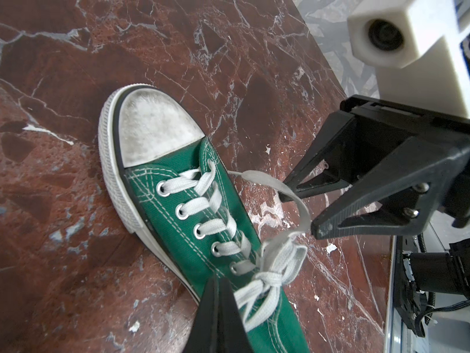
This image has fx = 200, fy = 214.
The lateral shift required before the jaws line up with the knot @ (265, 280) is 0.029 m to the right.
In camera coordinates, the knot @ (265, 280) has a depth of 0.115 m.
